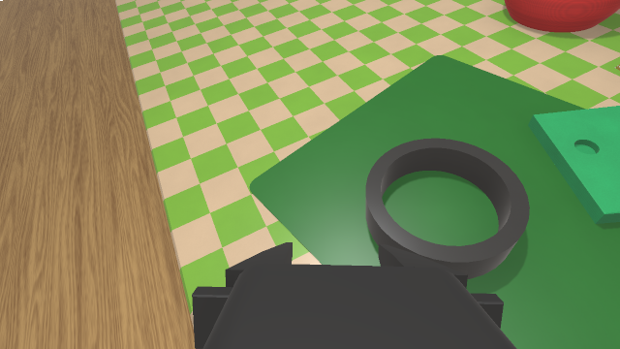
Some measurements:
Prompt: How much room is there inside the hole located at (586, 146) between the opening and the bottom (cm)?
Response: ~0.5 cm.

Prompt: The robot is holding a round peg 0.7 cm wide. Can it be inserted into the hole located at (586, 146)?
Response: Yes.

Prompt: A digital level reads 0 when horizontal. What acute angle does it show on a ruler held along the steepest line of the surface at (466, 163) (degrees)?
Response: ~90 deg.

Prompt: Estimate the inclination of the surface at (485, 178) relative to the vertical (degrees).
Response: ~0 deg.

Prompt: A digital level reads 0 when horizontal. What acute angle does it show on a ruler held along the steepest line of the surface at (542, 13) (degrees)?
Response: ~72 deg.

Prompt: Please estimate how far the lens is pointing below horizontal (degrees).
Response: ~49 deg.

